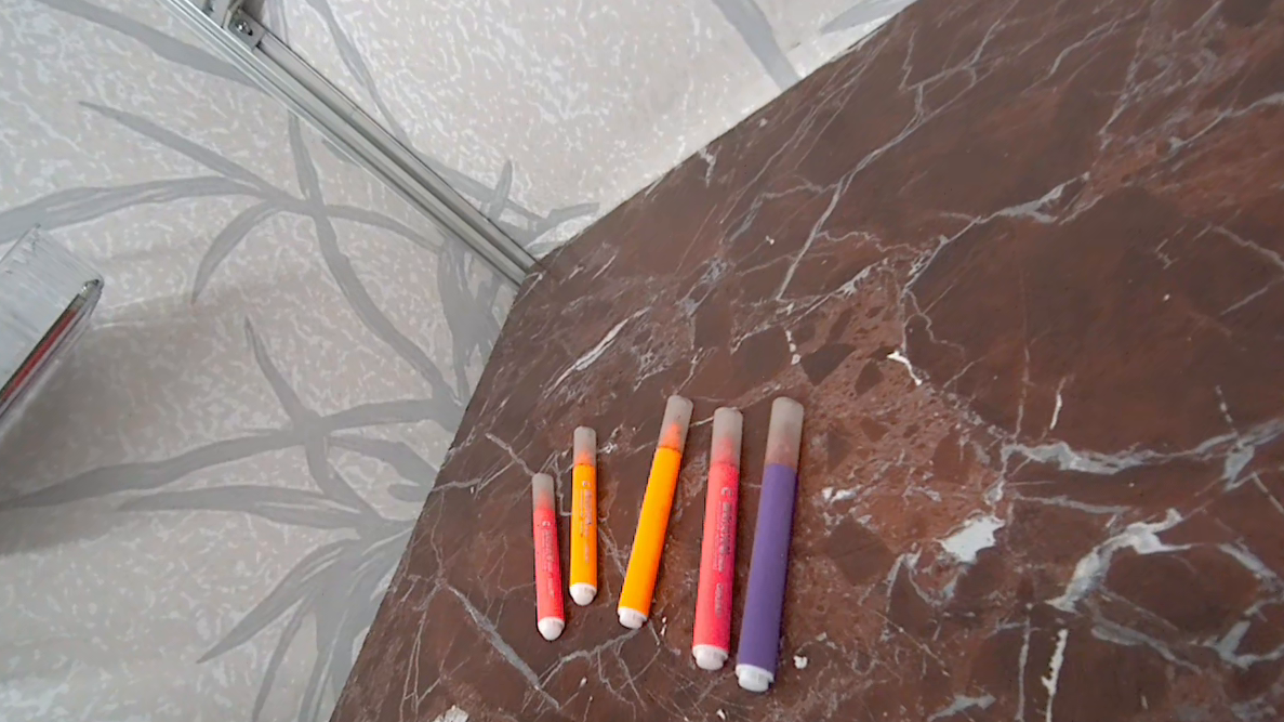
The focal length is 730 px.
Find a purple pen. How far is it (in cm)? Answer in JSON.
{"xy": [786, 421], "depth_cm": 35.4}
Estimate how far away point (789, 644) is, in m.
0.303
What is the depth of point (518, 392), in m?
0.679
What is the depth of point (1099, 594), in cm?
22.2
